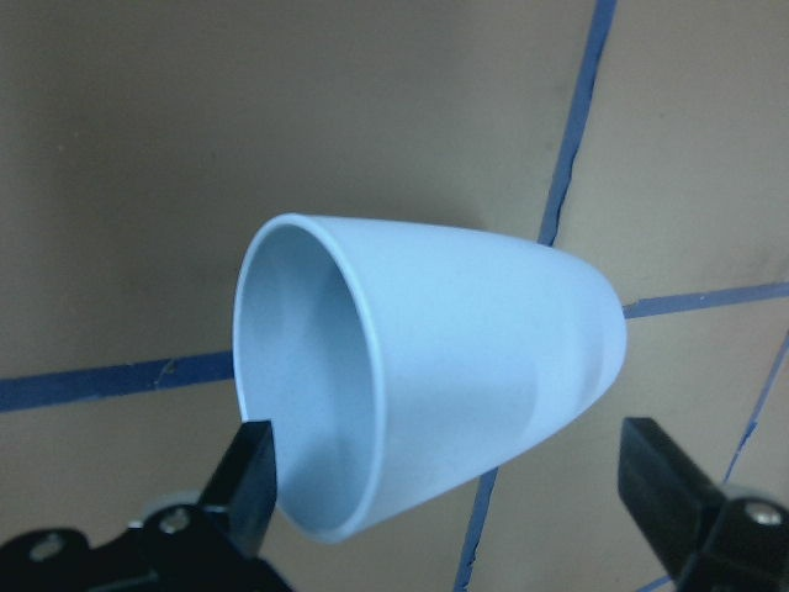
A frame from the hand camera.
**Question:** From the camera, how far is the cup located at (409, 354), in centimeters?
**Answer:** 11.7 cm

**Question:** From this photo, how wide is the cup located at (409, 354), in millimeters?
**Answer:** 71 mm

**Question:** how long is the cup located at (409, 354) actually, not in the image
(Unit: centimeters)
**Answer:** 11.0 cm

